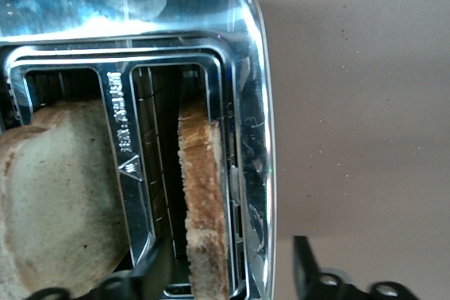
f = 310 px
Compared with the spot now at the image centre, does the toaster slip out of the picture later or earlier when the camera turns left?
later
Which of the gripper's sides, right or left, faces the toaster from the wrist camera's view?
left
